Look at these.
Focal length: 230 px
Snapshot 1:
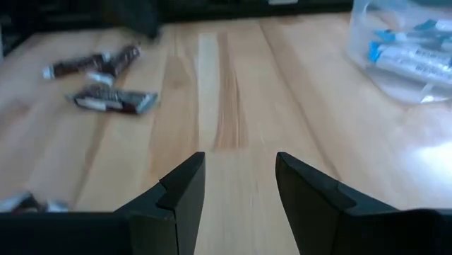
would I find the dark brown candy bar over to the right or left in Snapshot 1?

left

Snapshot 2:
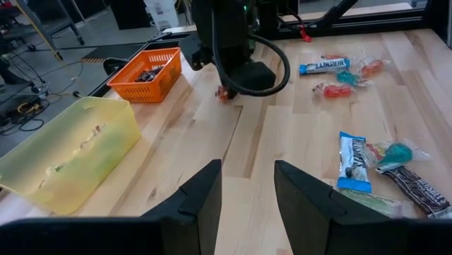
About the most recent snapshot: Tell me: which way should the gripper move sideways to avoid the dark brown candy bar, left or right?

left

